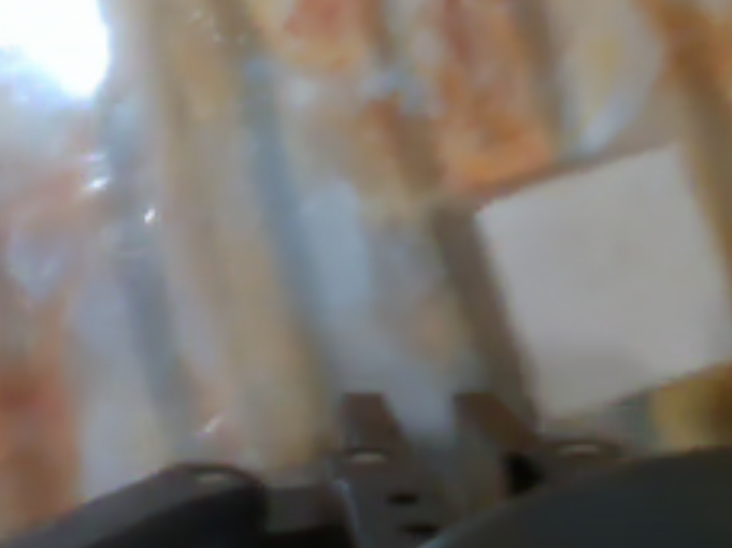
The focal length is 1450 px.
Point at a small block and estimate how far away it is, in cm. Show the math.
Position in the image: (607, 272)
Edge pixels: (574, 173), (650, 385)
Apparent size = sqrt((650 - 574)**2 + (385 - 173)**2) = 225 px
Actual size ~ 5.9 cm
Depth = focal length * actual size / apparent size = 1450 * 5.9 / 225 = 38.0 cm
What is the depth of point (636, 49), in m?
0.453
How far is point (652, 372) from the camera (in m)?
0.383
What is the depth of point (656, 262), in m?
0.385
